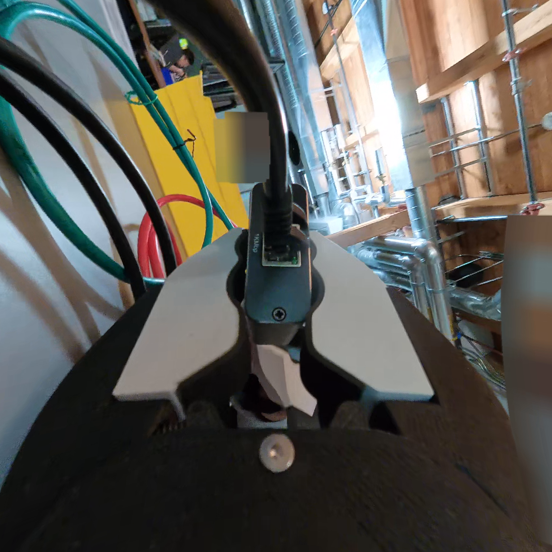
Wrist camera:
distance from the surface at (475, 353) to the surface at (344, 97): 4.22 m.
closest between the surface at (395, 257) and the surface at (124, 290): The surface at (124, 290).
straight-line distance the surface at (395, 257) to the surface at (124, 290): 3.30 m.
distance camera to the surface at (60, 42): 0.19 m.
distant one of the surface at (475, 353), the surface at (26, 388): The surface at (475, 353).
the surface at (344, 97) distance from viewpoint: 4.62 m.
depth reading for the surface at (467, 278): 3.21 m.
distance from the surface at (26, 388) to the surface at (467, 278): 3.83 m.
